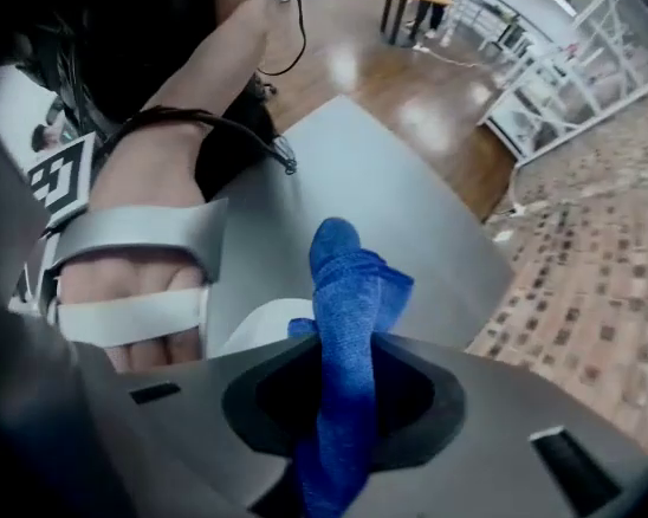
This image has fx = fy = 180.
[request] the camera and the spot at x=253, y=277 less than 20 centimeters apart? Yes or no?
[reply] No.
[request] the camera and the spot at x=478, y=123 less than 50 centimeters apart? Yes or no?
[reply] No.
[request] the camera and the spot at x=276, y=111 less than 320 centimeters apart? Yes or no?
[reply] Yes.
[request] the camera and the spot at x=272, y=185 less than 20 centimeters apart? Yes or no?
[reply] No.
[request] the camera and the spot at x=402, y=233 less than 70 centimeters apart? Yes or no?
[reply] Yes.
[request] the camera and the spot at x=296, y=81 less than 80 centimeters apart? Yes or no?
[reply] No.
